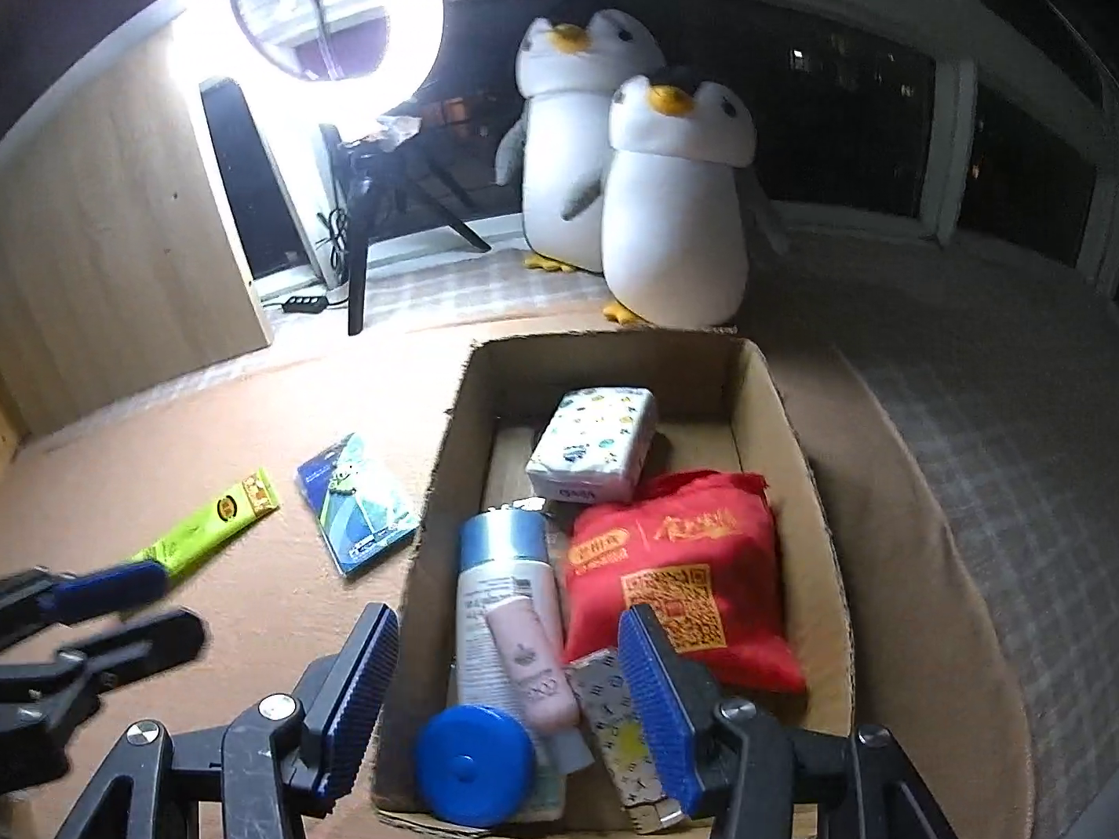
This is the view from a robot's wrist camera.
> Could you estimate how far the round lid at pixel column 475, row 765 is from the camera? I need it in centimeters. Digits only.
15.4
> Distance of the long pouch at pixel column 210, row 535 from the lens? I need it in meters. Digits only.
0.295
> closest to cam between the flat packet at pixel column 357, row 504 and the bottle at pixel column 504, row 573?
bottle
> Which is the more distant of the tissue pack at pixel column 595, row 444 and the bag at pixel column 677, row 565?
tissue pack
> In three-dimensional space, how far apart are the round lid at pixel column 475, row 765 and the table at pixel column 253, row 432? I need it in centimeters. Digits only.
32.9
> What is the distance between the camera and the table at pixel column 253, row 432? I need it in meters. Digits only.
0.368
